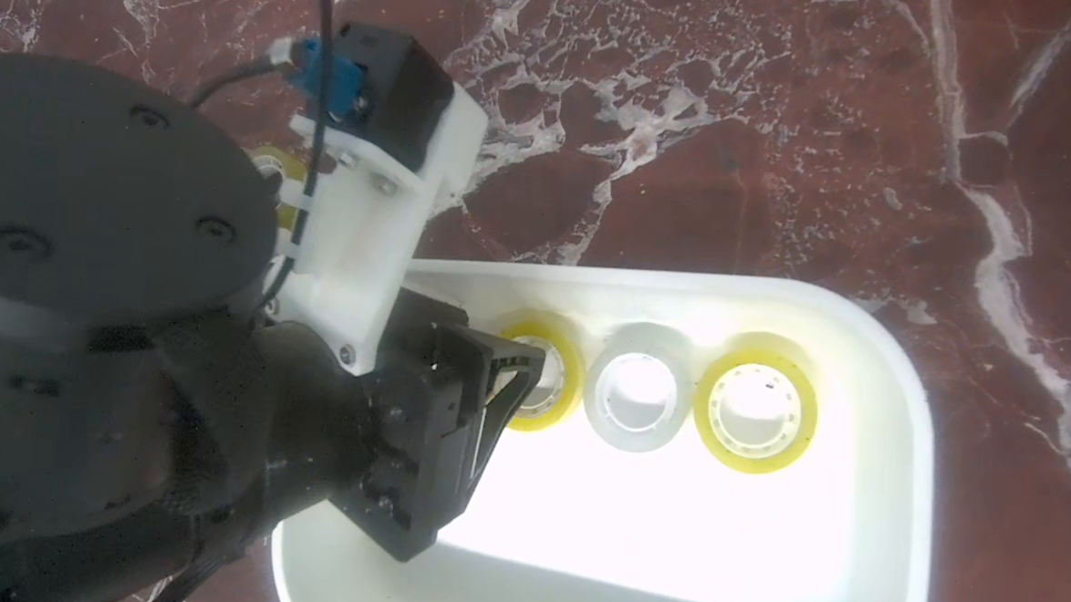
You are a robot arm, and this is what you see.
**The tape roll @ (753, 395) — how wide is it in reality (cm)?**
4.8 centimeters

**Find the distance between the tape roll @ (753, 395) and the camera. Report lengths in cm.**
26.2 centimeters

